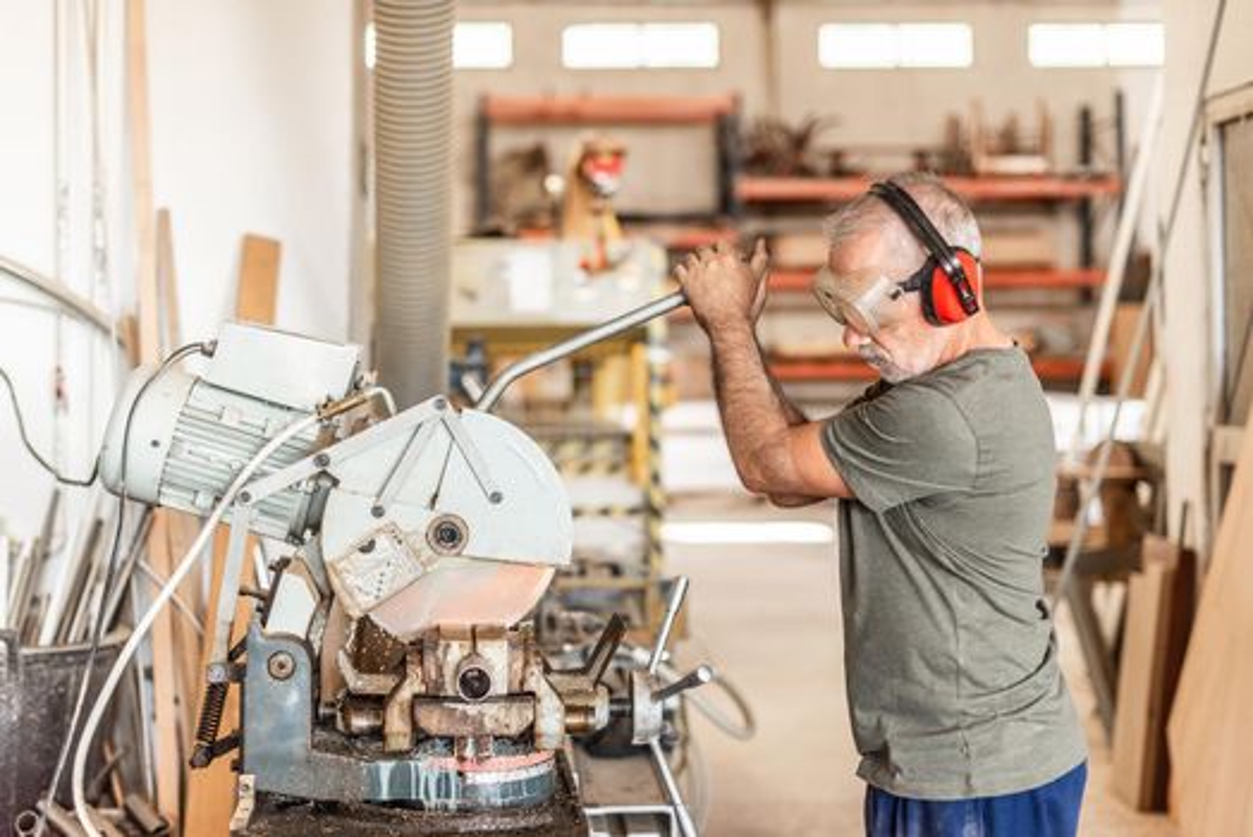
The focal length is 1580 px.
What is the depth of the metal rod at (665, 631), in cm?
200.2
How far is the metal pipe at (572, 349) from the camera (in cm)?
196.8
